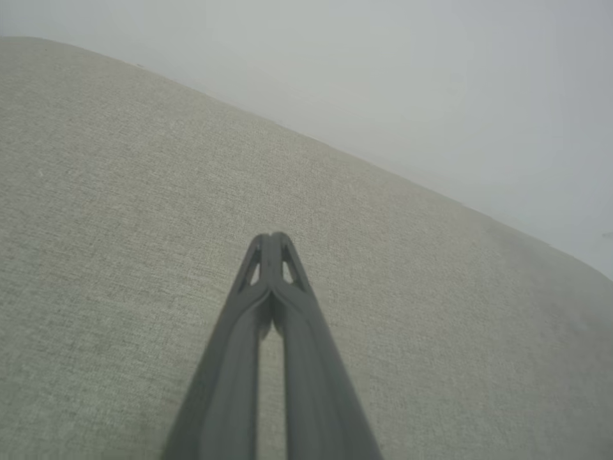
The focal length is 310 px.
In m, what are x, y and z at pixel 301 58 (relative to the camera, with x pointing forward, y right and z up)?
(0.530, -0.009, 0.296)

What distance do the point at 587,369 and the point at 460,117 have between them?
1.457ft

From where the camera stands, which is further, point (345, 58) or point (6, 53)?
point (345, 58)

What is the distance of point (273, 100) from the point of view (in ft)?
1.896

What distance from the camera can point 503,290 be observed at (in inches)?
14.01

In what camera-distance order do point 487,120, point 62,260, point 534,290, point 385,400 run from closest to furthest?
point 62,260
point 385,400
point 534,290
point 487,120

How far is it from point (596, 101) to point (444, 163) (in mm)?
277

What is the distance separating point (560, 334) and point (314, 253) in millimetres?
292

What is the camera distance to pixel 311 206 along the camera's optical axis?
310 mm

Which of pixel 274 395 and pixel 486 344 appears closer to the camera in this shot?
pixel 274 395

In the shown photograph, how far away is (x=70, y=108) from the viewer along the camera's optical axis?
263 mm

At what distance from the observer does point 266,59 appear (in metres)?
0.532

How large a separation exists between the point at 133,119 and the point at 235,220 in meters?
0.154

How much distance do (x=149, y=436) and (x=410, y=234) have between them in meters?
0.297

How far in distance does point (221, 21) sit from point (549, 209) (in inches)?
31.14

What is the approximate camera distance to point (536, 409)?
0.259 m

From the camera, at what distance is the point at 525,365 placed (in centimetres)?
28.5

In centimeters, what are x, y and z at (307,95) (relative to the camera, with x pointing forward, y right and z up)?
(57.1, 0.1, 24.8)

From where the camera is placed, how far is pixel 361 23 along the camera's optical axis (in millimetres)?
496

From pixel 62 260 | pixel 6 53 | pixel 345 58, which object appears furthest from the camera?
pixel 345 58

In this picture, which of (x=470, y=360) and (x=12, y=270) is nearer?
(x=12, y=270)

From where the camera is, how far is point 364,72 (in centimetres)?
54.5

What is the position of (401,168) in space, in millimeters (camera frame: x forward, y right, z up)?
(666, 197, 130)
